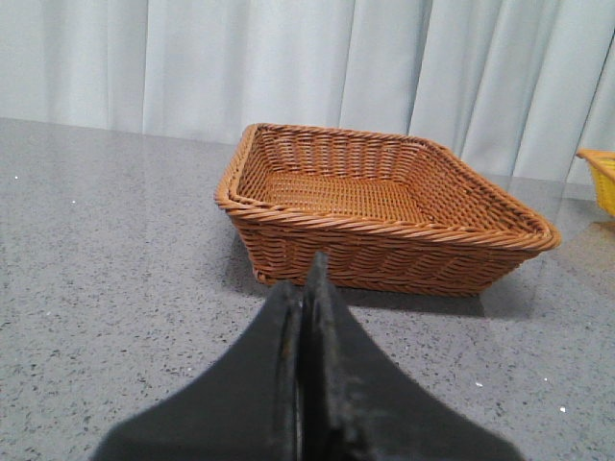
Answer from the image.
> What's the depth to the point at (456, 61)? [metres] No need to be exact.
Its depth is about 0.73 metres.
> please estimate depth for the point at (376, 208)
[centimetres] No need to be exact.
Close to 51 centimetres.
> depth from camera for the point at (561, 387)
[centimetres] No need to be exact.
About 27 centimetres from the camera.
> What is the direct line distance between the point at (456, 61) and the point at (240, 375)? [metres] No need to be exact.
My estimate is 0.75 metres.
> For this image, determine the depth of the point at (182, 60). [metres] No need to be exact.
0.73 metres from the camera.
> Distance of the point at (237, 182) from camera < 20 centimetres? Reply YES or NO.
NO.
